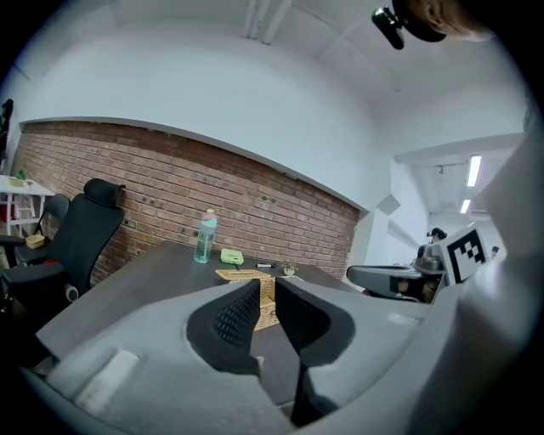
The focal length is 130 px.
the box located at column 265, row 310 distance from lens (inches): 11.2
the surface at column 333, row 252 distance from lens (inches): 47.3
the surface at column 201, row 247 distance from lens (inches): 23.2
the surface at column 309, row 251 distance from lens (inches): 42.9
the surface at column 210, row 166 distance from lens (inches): 30.6
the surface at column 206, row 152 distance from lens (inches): 29.9
